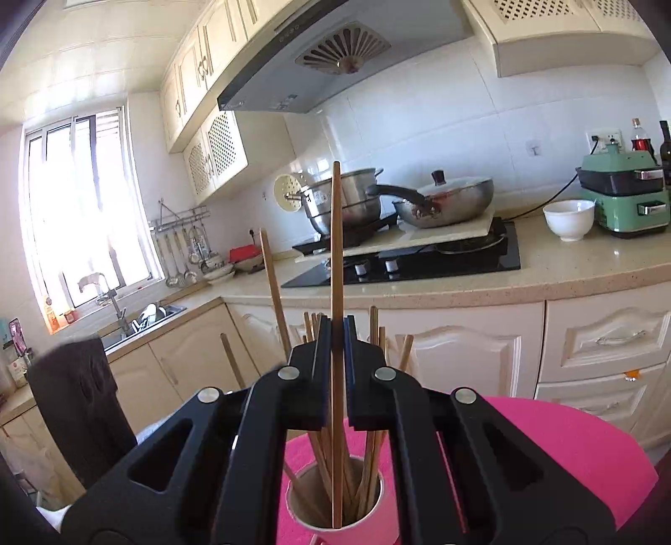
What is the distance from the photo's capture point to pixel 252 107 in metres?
0.906

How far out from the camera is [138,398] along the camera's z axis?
712mm

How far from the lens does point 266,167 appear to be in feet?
4.196

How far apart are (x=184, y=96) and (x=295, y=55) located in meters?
0.914

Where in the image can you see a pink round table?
(566, 445)

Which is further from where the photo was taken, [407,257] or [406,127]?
[406,127]

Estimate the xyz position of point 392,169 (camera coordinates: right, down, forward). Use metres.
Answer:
(0.233, -0.372, 1.029)

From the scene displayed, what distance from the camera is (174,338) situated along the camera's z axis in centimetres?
90.1

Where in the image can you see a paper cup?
[356, 534]

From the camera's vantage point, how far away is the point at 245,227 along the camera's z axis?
1804mm

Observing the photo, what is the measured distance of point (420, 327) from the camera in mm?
536

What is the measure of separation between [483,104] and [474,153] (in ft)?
0.657

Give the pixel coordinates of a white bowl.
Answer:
(568, 218)

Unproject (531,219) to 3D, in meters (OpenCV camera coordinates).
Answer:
(0.663, -0.133, 0.693)

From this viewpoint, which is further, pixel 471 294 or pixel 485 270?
pixel 485 270

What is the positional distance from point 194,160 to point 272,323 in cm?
121.7

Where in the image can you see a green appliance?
(625, 197)

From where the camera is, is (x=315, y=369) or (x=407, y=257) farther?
(x=407, y=257)

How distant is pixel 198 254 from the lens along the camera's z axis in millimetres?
1544

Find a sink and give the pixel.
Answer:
[115,339]

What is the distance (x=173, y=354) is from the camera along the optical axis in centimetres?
88.2

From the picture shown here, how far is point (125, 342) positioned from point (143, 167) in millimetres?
1151
